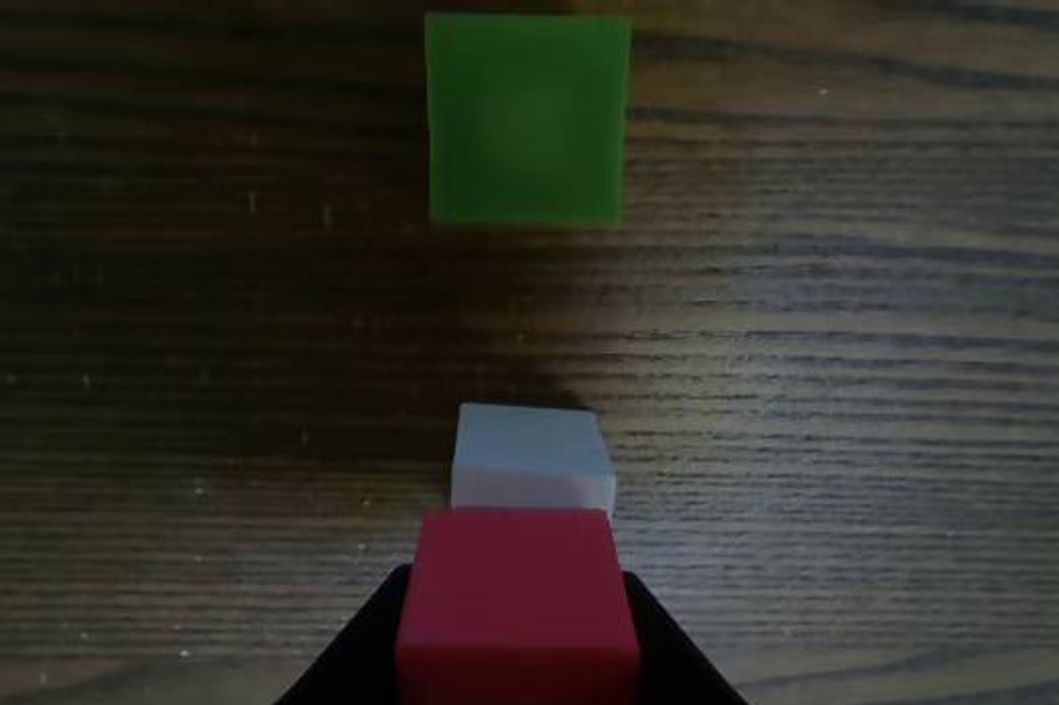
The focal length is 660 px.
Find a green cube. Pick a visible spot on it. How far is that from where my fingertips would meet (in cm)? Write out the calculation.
Where the fingertips would meet: pixel (507, 611), depth ~ 9.6 cm
Green cube: pixel (525, 120), depth ~ 8.3 cm
Ahead = object depth - fingertip depth = 8.3 - 9.6 = -1.3 cm
Right of the fingertips ~ 0.2 cm
Down from the fingertips ~ -6.7 cm
Total distance = sqrt(ahead**2 + right**2 + down**2) = sqrt((-1.3)**2 + 0.2**2 + (-6.7)**2) = 6.8 cm
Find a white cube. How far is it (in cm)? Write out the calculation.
Position in the image: (531, 462)
Edges: (454, 454), (611, 462)
Apparent span = sqrt((611 - 454)**2 + (462 - 454)**2) = 157 px
Physical span ~ 2.5 cm
Distance = focal length * physical span / apparent span = 660 * 2.5 / 157 = 10.5 cm
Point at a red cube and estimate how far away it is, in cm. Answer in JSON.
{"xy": [517, 610], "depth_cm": 7.7}
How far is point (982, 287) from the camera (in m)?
0.121
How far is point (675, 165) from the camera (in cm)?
11.3
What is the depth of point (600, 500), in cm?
10.3
